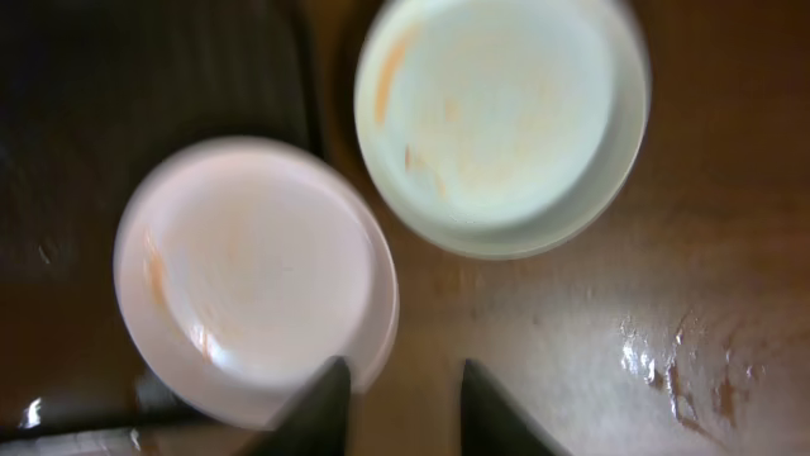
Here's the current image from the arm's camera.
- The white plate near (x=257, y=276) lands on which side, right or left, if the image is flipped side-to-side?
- Right
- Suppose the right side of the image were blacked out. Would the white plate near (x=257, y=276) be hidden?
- No
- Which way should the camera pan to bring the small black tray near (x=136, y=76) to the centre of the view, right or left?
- Left
